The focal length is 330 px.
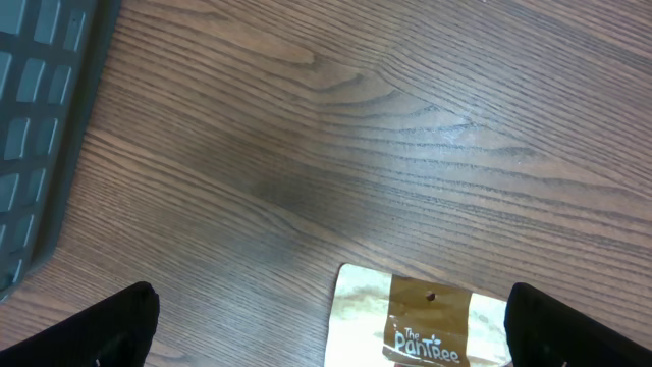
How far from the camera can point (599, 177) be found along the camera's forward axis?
0.259 m

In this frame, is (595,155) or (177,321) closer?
(595,155)

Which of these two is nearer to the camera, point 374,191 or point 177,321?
point 374,191

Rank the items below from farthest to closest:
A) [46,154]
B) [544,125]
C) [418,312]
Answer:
[418,312]
[544,125]
[46,154]

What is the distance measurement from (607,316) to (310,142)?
0.288 metres

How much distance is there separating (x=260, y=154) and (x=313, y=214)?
6.5 cm

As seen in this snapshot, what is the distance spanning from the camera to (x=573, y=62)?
247 millimetres

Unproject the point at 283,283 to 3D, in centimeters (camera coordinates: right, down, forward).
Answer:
(-3.8, 8.5, 28.4)

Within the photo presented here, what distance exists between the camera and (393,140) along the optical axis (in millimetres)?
262

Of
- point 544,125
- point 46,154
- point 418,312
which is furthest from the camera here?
point 418,312

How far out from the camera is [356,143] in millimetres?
264

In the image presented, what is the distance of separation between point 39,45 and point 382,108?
0.729 ft

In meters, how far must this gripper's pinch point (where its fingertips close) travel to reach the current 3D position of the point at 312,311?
0.206

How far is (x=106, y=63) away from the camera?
0.865 ft

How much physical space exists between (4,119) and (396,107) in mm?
248

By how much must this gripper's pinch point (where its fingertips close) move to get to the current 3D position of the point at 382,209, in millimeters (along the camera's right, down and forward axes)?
(46, -13, 175)

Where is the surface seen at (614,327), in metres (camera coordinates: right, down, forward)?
(0.242, 0.120, 0.276)

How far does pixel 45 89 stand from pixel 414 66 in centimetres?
25.1

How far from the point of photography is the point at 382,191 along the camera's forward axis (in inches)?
10.56

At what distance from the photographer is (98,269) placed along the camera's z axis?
0.290 meters

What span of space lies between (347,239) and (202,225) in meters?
0.123

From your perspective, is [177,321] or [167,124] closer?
[167,124]

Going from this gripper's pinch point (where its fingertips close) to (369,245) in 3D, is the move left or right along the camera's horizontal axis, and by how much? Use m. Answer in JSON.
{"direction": "right", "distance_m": 0.035}

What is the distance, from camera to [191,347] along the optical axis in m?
0.297

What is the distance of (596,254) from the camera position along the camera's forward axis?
0.878 ft

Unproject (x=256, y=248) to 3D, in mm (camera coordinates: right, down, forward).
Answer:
(-61, 54, 280)

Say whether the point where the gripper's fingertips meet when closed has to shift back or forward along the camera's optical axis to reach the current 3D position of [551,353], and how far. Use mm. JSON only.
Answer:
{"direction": "back", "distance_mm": 21}
